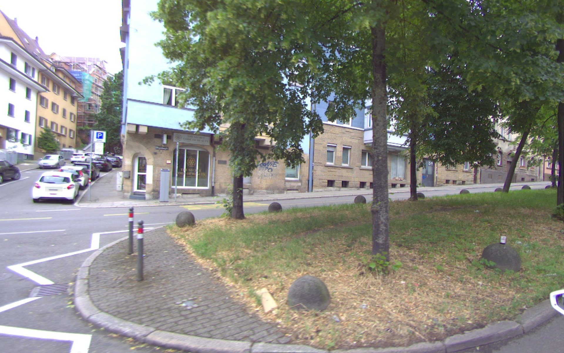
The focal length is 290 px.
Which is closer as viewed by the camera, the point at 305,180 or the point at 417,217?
the point at 417,217

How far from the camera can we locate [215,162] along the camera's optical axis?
1814cm

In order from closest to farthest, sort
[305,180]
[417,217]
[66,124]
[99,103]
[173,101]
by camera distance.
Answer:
[173,101], [417,217], [305,180], [99,103], [66,124]

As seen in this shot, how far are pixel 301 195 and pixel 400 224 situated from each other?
1228 centimetres

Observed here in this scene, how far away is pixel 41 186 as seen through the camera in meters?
14.1

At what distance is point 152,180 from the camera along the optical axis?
53.5 feet

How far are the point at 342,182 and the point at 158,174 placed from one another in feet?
48.4

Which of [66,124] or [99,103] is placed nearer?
[99,103]

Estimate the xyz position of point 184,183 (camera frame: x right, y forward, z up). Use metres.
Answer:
(-6.01, 17.50, -0.26)

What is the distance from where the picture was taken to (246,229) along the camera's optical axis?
260 inches

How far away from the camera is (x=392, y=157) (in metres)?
27.6

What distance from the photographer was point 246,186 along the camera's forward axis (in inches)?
760

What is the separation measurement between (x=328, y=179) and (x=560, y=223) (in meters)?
16.3

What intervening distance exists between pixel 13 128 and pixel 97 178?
73.9 feet

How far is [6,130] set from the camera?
36.3 meters

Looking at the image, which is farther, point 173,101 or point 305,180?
point 305,180

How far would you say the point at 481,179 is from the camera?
35.1 metres

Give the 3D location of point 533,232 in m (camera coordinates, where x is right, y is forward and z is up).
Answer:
(5.60, 6.50, -1.16)

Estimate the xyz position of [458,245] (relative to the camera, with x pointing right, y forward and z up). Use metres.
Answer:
(3.23, 5.35, -1.18)

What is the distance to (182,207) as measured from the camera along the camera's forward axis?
543 inches

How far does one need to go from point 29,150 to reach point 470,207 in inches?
2121

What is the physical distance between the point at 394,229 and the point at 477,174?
115ft

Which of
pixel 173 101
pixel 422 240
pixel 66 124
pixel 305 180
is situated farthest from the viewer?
pixel 66 124
